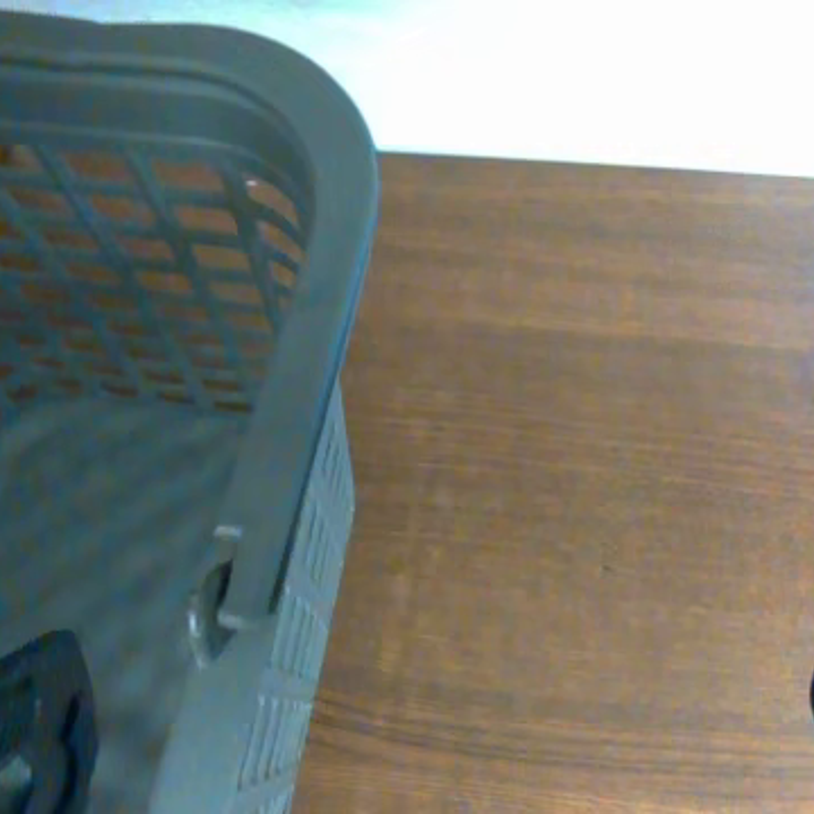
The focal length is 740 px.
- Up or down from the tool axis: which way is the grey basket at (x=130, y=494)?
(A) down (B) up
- (A) down
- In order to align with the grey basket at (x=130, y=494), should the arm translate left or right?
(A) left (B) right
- (A) left
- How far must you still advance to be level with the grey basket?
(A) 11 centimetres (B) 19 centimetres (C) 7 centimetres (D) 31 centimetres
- (D) 31 centimetres
